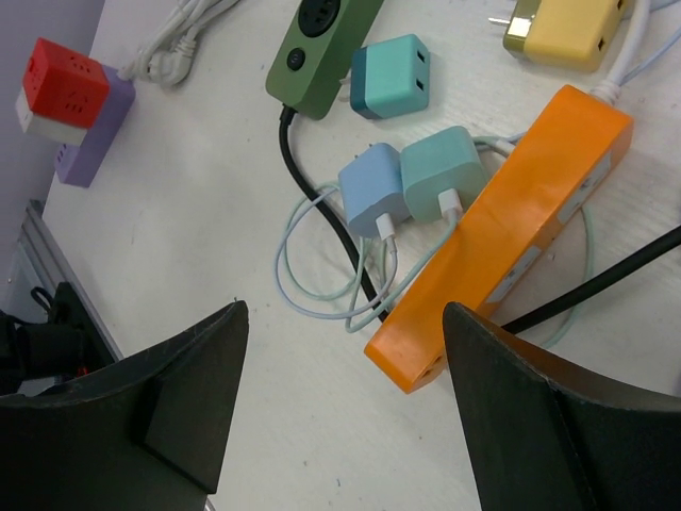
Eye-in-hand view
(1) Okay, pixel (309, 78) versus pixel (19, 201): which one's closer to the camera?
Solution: pixel (309, 78)
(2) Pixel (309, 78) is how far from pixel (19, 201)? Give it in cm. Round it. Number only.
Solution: 61
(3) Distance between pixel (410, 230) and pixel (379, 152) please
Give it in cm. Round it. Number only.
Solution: 5
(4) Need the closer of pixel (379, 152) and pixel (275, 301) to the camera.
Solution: pixel (379, 152)
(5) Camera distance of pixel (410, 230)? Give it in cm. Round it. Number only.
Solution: 27
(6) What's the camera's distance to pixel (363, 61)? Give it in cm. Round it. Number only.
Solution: 26
